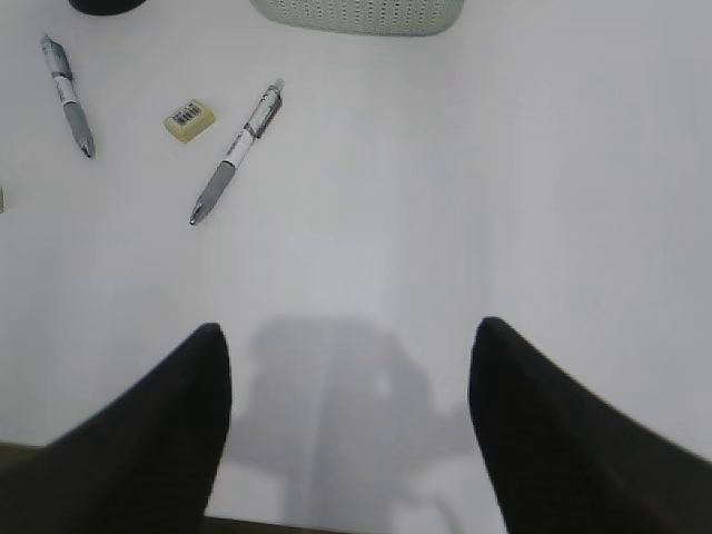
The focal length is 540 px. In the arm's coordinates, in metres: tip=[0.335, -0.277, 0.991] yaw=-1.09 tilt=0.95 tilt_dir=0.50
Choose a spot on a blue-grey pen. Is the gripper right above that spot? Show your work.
Blue-grey pen: pixel (67, 94)
Going straight down, the gripper lands at: (359, 483)
Error right in the picture ≈ -0.221 m
Error up in the picture ≈ 0.283 m
Picture right, in the arm's axes = (cos(yaw), sin(yaw)) = (cos(-1.09), sin(-1.09)) = (0.462, -0.887)
Picture up, in the arm's axes = (-sin(yaw), cos(yaw)) = (0.887, 0.462)
Move = error right × picture right + error up × picture up = -0.221 × (0.462, -0.887) + 0.283 × (0.887, 0.462) = (0.149, 0.327) m
Goal = tip + move = (0.335, -0.277) + (0.149, 0.327) = (0.484, 0.050) m
Length of the move = √(0.149² + 0.327²) = 0.359 m
Lined up (within 0.02 m)? 0.359 ≥ 0.02, so no
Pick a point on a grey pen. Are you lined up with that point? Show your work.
Grey pen: pixel (236, 150)
Going straight down, the gripper lands at: (359, 483)
Error right in the picture ≈ -0.086 m
Error up in the picture ≈ 0.227 m
Picture right, in the arm's axes = (cos(yaw), sin(yaw)) = (cos(-1.09), sin(-1.09)) = (0.462, -0.887)
Picture up, in the arm's axes = (-sin(yaw), cos(yaw)) = (0.887, 0.462)
Move = error right × picture right + error up × picture up = -0.086 × (0.462, -0.887) + 0.227 × (0.887, 0.462) = (0.162, 0.181) m
Goal = tip + move = (0.335, -0.277) + (0.162, 0.181) = (0.497, -0.096) m
Length of the move = √(0.162² + 0.181²) = 0.243 m
Lined up (within 0.02 m)? 0.243 ≥ 0.02, so no
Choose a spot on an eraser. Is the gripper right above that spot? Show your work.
Eraser: pixel (190, 118)
Going straight down, the gripper lands at: (359, 483)
Error right in the picture ≈ -0.121 m
Error up in the picture ≈ 0.256 m
Picture right, in the arm's axes = (cos(yaw), sin(yaw)) = (cos(-1.09), sin(-1.09)) = (0.462, -0.887)
Picture up, in the arm's axes = (-sin(yaw), cos(yaw)) = (0.887, 0.462)
Move = error right × picture right + error up × picture up = -0.121 × (0.462, -0.887) + 0.256 × (0.887, 0.462) = (0.171, 0.226) m
Goal = tip + move = (0.335, -0.277) + (0.171, 0.226) = (0.506, -0.051) m
Length of the move = √(0.171² + 0.226²) = 0.283 m
Lined up (within 0.02 m)? 0.283 ≥ 0.02, so no
